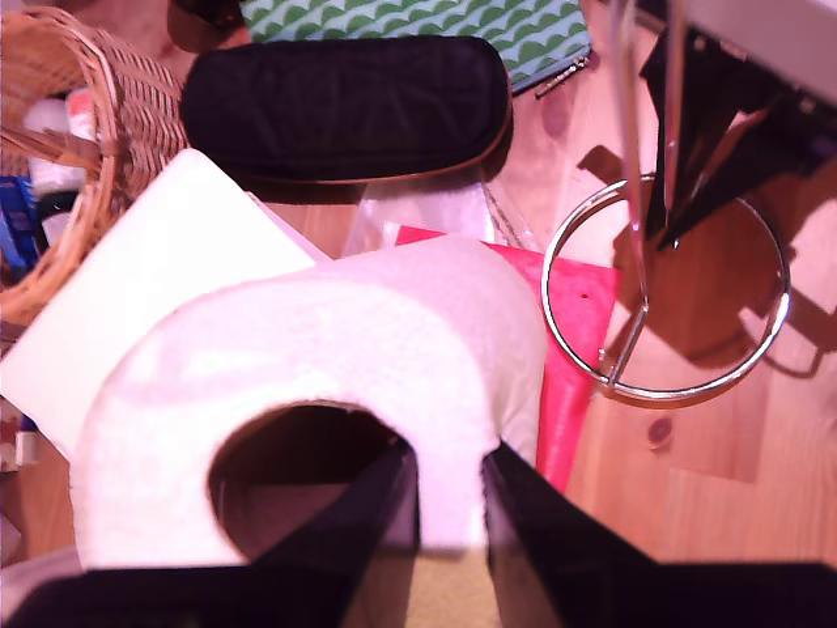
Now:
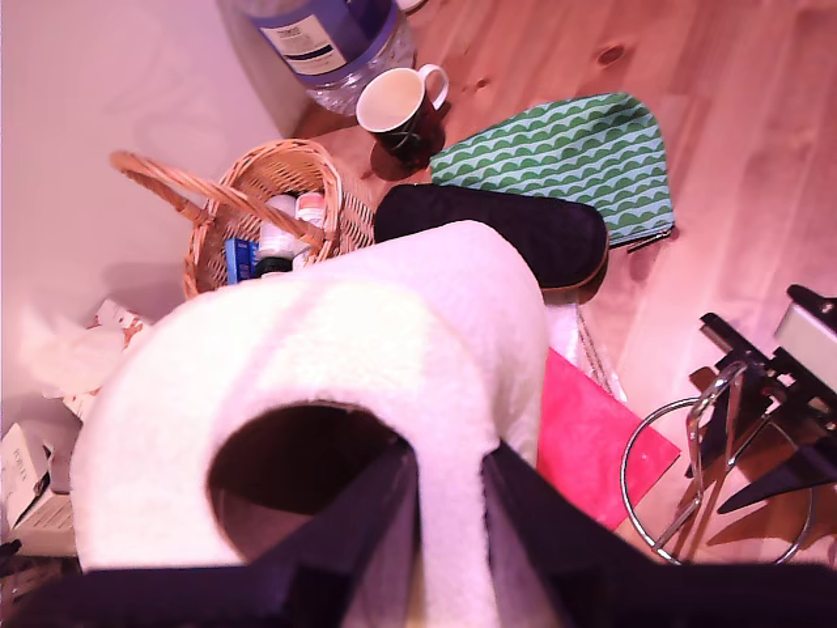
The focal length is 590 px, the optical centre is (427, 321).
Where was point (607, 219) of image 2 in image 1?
[504, 54]
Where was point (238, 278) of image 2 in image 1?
[13, 231]
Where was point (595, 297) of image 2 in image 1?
[505, 168]
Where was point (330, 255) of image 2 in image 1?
[120, 178]
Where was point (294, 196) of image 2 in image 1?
[63, 99]
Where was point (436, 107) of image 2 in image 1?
out of view
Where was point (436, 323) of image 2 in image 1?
moved
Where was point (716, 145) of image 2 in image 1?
out of view
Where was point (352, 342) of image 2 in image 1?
moved
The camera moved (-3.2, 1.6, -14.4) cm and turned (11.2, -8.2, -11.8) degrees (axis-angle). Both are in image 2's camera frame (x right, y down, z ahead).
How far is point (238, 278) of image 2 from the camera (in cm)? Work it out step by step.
In image 1: (13, 231)
Lens distortion: small
With the camera's turn undone = (13, 231) rotated by (-11.2, 8.2, 11.8) degrees = (148, 283)
Disparity in x = 148 - 238 = -90 px
Pixels from centre = 148 - 427 = -279 px
Depth = (focal length × move right - pixels from centre × move ahead) / disparity = (590 × (-3.2) - (-279) × (-14.4)) / (-90) = (-1888 - 4017.6) / (-90) = -5905.6 / (-90) = 65.6 cm
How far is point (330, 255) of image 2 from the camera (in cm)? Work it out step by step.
In image 1: (120, 178)
Lens distortion: small
With the camera's turn undone = (120, 178) rotated by (-11.2, 8.2, 11.8) degrees = (249, 254)
Disparity in x = 249 - 330 = -81 px
Pixels from centre = 249 - 427 = -178 px
Depth = (focal length × move right - pixels from centre × move ahead) / disparity = (590 × (-3.2) - (-178) × (-14.4)) / (-81) = (-1888 - 2563.2) / (-81) = -4451.2 / (-81) = 55.0 cm
